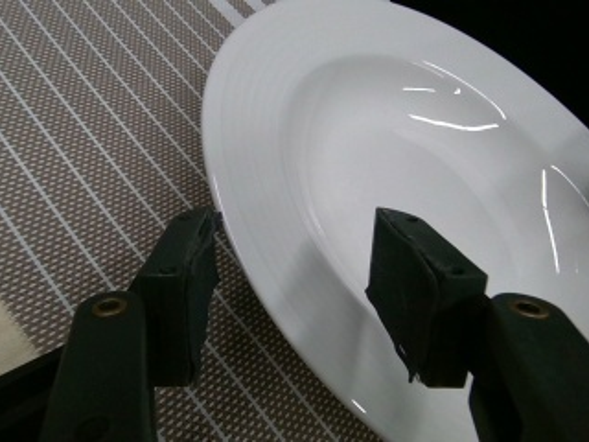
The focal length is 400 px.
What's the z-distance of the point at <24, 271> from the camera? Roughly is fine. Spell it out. four inches
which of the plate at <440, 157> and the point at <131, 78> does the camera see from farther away the plate at <440, 157>
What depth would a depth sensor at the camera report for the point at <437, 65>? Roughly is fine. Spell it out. eight inches
